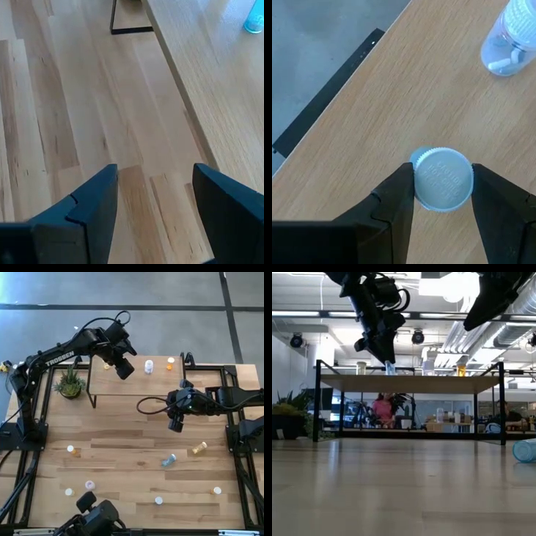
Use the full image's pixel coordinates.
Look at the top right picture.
the blue medicine bottle at pixel (x=441, y=182) range from camera = 9.5 centimeters
the pale bottle at pixel (x=526, y=33) depth from viewpoint = 11.7 centimeters
the spot at (x=382, y=22) depth (from camera) = 117.9 centimeters
range to the spot at (x=497, y=157) = 15.6 centimeters
the spot at (x=425, y=253) distance to camera = 14.9 centimeters
measured depth of the spot at (x=280, y=72) = 117.6 centimeters
straight-line distance the spot at (x=369, y=43) to the pale bottle at pixel (x=526, y=33) = 64.5 centimeters
